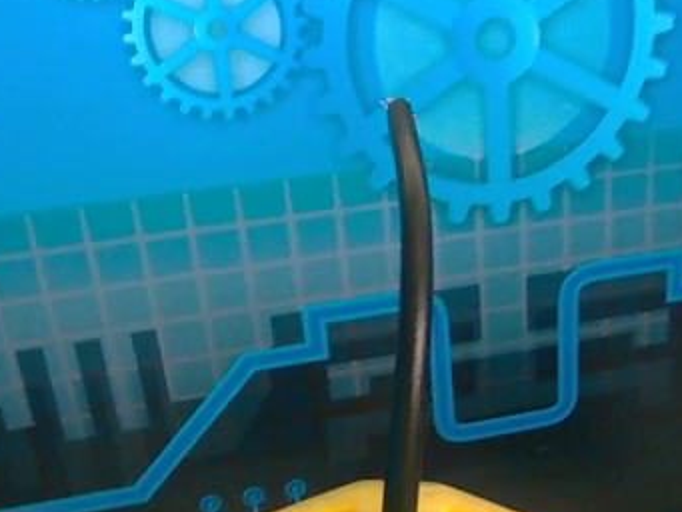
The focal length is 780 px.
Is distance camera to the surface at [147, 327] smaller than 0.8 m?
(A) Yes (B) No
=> (A)
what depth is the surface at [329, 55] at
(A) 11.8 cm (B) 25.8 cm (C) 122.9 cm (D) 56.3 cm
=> (D)
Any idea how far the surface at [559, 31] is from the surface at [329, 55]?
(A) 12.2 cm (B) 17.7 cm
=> (B)
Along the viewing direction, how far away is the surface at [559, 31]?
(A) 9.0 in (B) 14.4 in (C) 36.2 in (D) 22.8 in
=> (D)
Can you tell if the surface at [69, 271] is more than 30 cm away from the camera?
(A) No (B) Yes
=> (B)
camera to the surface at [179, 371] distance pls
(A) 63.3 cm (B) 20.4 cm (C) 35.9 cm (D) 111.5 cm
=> (A)
